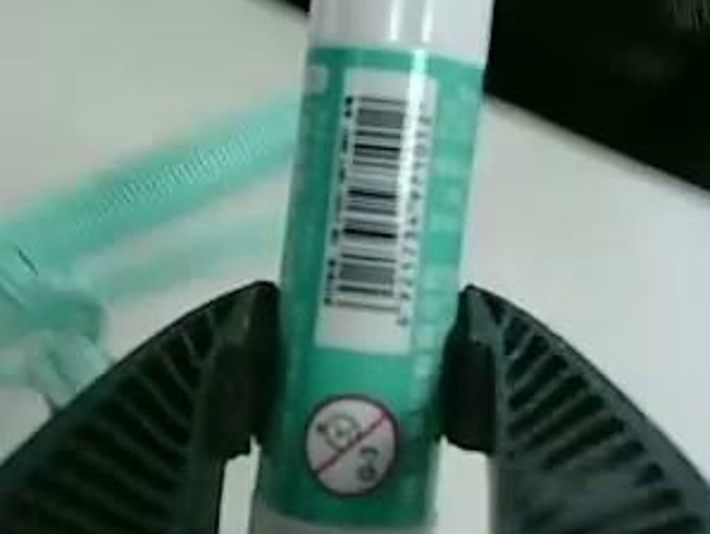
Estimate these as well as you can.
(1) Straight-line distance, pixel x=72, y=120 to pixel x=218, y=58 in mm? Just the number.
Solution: 73
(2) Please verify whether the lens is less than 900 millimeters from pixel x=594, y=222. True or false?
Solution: true
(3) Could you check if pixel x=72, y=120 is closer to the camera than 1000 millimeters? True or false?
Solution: true
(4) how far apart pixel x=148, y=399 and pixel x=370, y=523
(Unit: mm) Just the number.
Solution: 34
